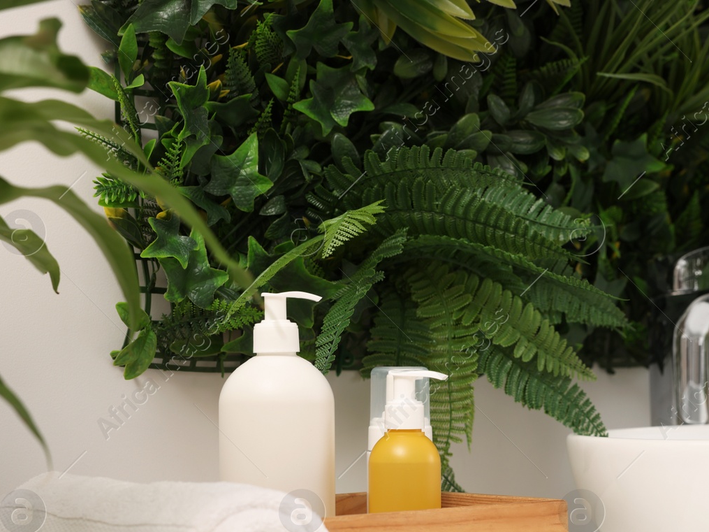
Can I get the width of the fern frond seen at (451, 201)?
~7.3 cm
20 cm wide hole, the white soap dispenser bottle seen at (278, 415) pass or not
yes
